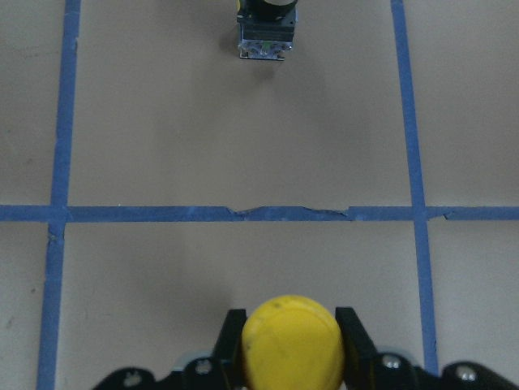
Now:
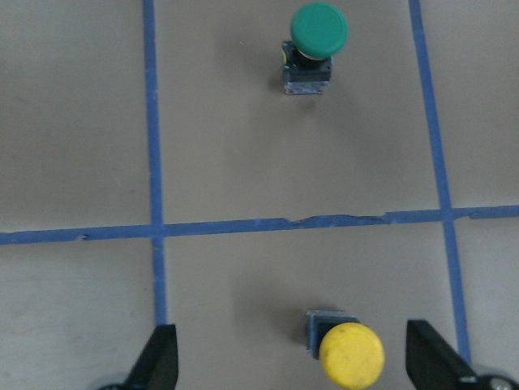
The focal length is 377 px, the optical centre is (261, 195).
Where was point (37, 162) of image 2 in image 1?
out of view
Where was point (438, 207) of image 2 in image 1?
[410, 204]
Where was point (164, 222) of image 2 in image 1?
[68, 203]
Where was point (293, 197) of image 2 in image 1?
[238, 181]
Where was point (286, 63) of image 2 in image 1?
[240, 12]
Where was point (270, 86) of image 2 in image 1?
[221, 46]
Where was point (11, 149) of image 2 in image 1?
out of view
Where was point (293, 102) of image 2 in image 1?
[246, 68]
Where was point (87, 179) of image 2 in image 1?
out of view
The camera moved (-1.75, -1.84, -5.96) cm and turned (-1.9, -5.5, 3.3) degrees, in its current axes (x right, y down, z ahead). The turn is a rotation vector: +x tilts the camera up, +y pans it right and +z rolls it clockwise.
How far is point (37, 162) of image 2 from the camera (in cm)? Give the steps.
Same point in image 1: out of view, so can't triangulate
Depth ≈ 30.6 cm
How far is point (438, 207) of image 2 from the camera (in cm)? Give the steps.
Same point in image 1: (410, 204)
Lens distortion: small
With the camera's turn undone = (410, 204) rotated by (1.9, 5.5, -3.3) degrees = (454, 182)
Parallax in y = 182 - 207 = -25 px
Pixels from centre = 182 - 195 = -13 px
Depth = (focal length · move down - pixels from centre · move ahead) / parallax = (377 · (-1.84) - (-13) · (-5.96)) / (-25) = (-693.68 - 77.48) / (-25) = -771.16 / (-25) = 30.8 cm
